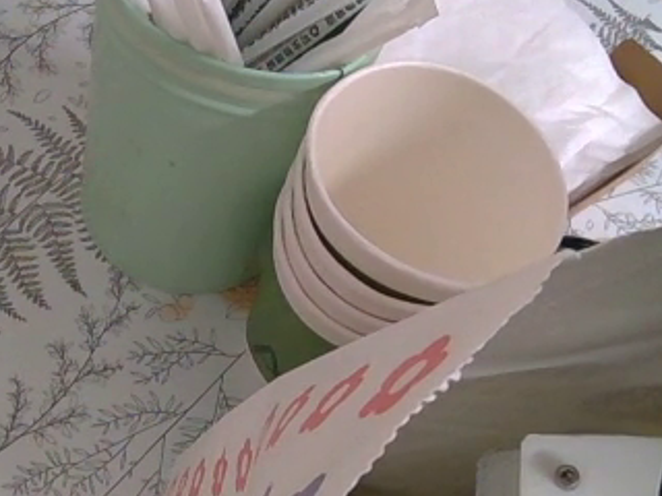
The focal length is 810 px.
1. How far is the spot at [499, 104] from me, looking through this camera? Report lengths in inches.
About 11.4 inches from the camera.
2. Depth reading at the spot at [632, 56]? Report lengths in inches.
Looks like 19.4 inches.
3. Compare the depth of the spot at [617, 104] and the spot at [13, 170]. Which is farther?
It would be the spot at [617, 104].
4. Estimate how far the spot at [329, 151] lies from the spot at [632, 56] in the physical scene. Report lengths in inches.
About 11.2 inches.
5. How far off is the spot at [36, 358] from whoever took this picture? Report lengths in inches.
Maybe 13.8 inches.
